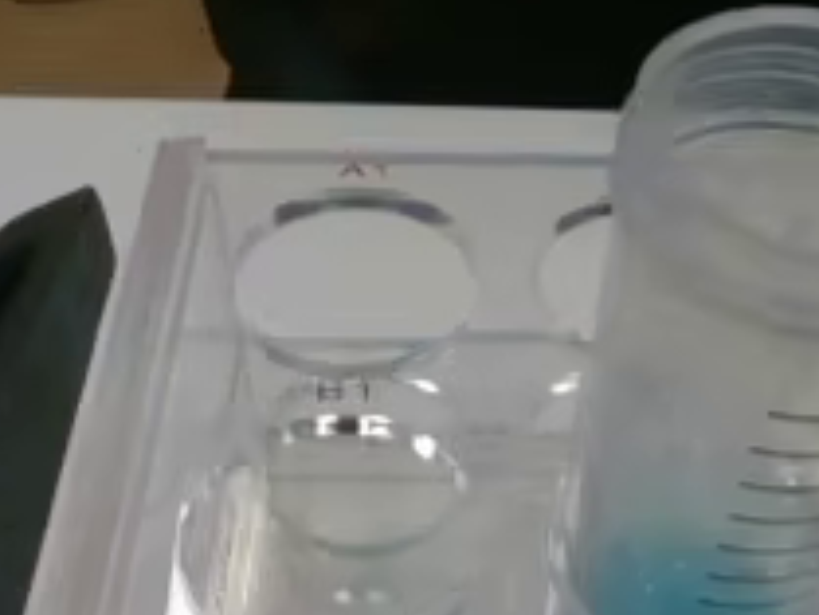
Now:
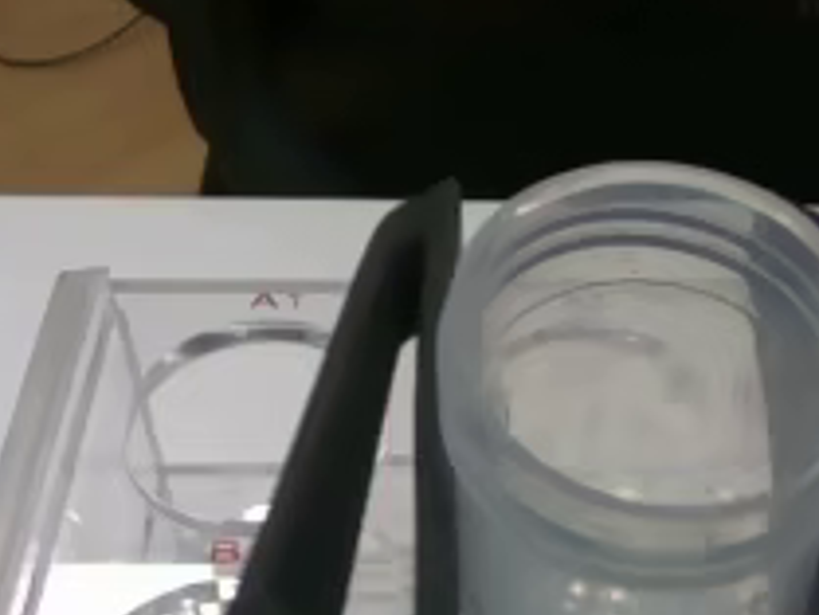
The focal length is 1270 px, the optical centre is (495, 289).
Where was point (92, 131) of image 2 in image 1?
[103, 67]
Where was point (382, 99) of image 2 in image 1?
[411, 24]
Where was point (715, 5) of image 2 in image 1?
out of view
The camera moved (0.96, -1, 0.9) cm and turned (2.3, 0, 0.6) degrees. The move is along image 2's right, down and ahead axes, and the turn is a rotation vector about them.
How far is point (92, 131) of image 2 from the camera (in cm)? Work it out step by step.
Match in image 1: (103, 67)
Lens distortion: small
Corrected for the turn = (103, 67) rotated by (-2.3, 0, -0.6) degrees = (103, 123)
Shift in x = 103 - 92 = 11 px
Pixels from centre = 103 - 495 = -392 px
Depth = (focal length * move right - pixels from centre * move ahead) / shift = (1270 * 0.96 - (-392) * 0.9) / 11 = (1219.2 - (-352.8)) / 11 = 1572 / 11 = 142.9 cm
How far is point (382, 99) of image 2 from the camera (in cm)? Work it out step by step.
Match in image 1: (411, 24)
Lens distortion: small
Corrected for the turn = (411, 24) rotated by (-2.3, 0, -0.6) degrees = (409, 78)
Shift in x = 409 - 382 = 27 px
Pixels from centre = 409 - 495 = -86 px
Depth = (focal length * move right - pixels from centre * move ahead) / shift = (1270 * 0.96 - (-86) * 0.9) / 27 = (1219.2 - (-77.4)) / 27 = 1296.6 / 27 = 48.0 cm
